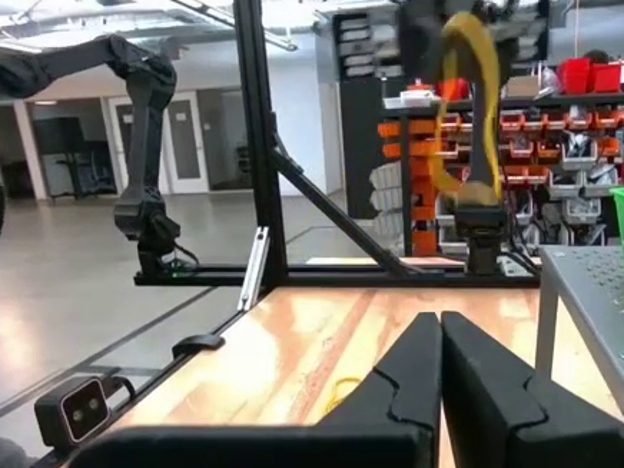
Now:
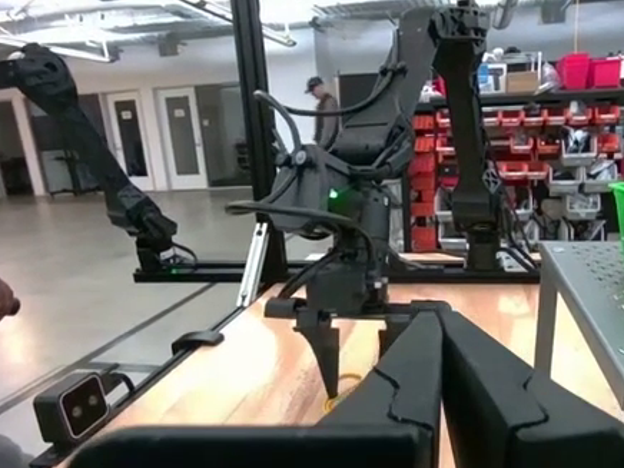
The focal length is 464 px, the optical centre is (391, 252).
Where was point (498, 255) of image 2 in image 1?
[499, 259]
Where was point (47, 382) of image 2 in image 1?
[47, 386]
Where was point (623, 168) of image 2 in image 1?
[623, 172]
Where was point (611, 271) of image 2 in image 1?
[612, 275]
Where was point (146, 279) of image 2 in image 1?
[147, 283]
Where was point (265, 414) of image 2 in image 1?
[266, 416]
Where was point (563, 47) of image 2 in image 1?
[563, 52]
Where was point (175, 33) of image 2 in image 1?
[176, 38]
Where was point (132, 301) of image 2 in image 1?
[132, 304]
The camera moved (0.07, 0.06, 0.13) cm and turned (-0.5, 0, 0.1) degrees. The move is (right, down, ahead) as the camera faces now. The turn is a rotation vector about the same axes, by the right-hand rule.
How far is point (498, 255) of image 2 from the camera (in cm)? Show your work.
Match in image 1: (499, 259)
Lens distortion: small
Without the rotation = (499, 259) rotated by (0.5, 0, -0.1) degrees = (499, 255)
Parallax in x = 499 − 498 = 1 px, too small to triangulate
Estimated depth ≈ 77.8 cm
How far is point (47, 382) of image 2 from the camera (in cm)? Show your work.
Match in image 1: (47, 386)
Lens distortion: small
Without the rotation = (47, 386) rotated by (0.5, 0, -0.1) degrees = (48, 382)
Parallax in x = 48 − 47 = 1 px, too small to triangulate
Estimated depth ≈ 214.3 cm
